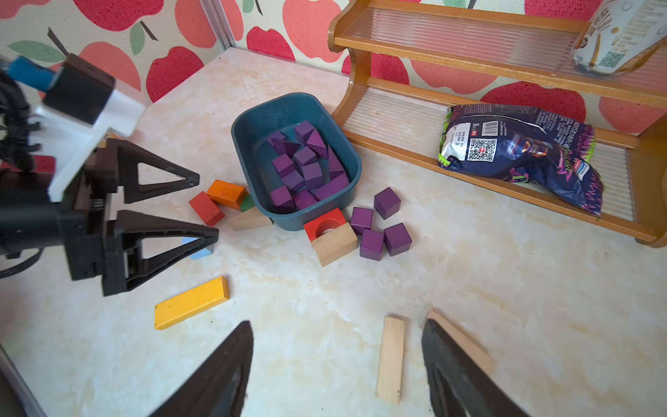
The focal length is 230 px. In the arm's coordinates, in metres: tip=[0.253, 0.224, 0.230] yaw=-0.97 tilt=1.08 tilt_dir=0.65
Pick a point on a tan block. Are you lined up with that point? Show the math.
Tan block: at (336, 245)
Going straight down, the gripper lands at: (351, 362)
Gap right in the image: about -0.017 m
Gap up in the image: about 0.124 m
Image right, in the arm's axes = (cos(yaw), sin(yaw)) = (cos(-0.97), sin(-0.97)) = (0.565, -0.825)
Image up, in the arm's axes = (-sin(yaw), cos(yaw)) = (0.825, 0.565)
Move = gap right * image right + gap up * image up = -0.017 * (0.565, -0.825) + 0.124 * (0.825, 0.565) = (0.093, 0.084) m
Goal = tip + move = (0.253, 0.224) + (0.093, 0.084) = (0.346, 0.308) m
Distance to move = sqrt(0.093^2 + 0.084^2) = 0.125 m
Lined up (within 0.02 m)? 0.125 >= 0.02, so no
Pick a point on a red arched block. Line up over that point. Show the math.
Red arched block: at (326, 226)
Going straight down, the gripper lands at: (351, 362)
Gap right in the image: about -0.033 m
Gap up in the image: about 0.160 m
Image right, in the arm's axes = (cos(yaw), sin(yaw)) = (cos(-0.97), sin(-0.97)) = (0.565, -0.825)
Image up, in the arm's axes = (-sin(yaw), cos(yaw)) = (0.825, 0.565)
Move = gap right * image right + gap up * image up = -0.033 * (0.565, -0.825) + 0.160 * (0.825, 0.565) = (0.113, 0.118) m
Goal = tip + move = (0.253, 0.224) + (0.113, 0.118) = (0.366, 0.342) m
Distance to move = sqrt(0.113^2 + 0.118^2) = 0.163 m
Lined up to begin with (within 0.02 m)? 0.163 >= 0.02, so no
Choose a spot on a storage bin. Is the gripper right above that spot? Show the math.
Storage bin: at (289, 221)
Going straight down, the gripper lands at: (351, 362)
Gap right in the image: about -0.079 m
Gap up in the image: about 0.148 m
Image right, in the arm's axes = (cos(yaw), sin(yaw)) = (cos(-0.97), sin(-0.97)) = (0.565, -0.825)
Image up, in the arm's axes = (-sin(yaw), cos(yaw)) = (0.825, 0.565)
Move = gap right * image right + gap up * image up = -0.079 * (0.565, -0.825) + 0.148 * (0.825, 0.565) = (0.077, 0.149) m
Goal = tip + move = (0.253, 0.224) + (0.077, 0.149) = (0.330, 0.373) m
Distance to move = sqrt(0.077^2 + 0.149^2) = 0.168 m
Lined up (within 0.02 m)? 0.168 >= 0.02, so no
